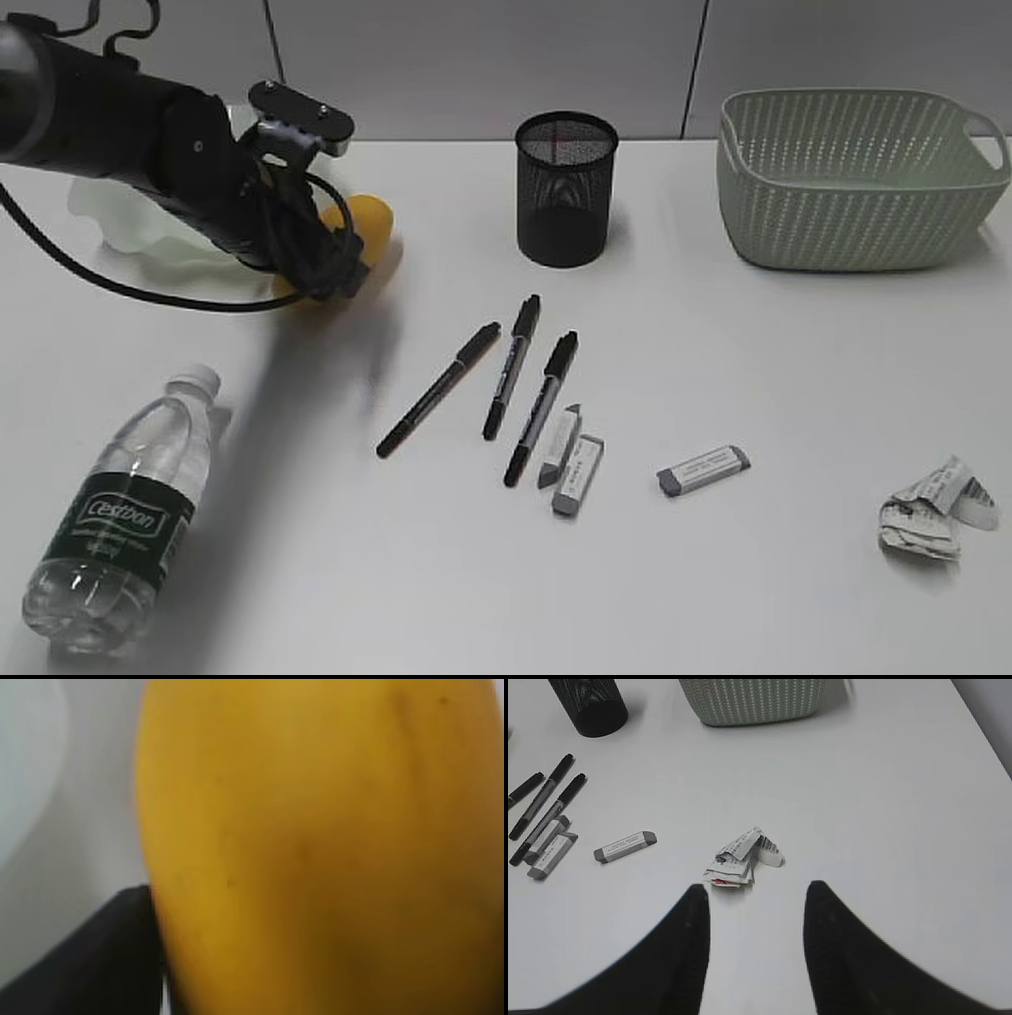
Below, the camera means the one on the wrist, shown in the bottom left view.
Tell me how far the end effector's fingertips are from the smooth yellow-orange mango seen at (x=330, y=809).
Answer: 4.5 centimeters
